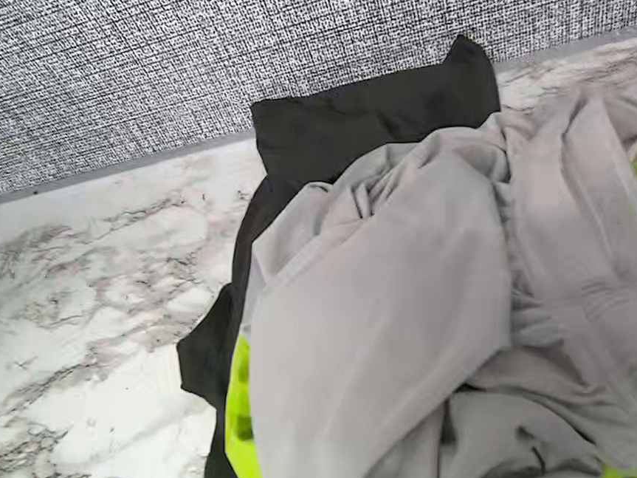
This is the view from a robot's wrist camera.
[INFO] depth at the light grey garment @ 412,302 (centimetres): 21.4
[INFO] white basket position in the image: Not in this picture
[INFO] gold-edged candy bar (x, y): Not in this picture
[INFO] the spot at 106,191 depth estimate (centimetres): 59.2
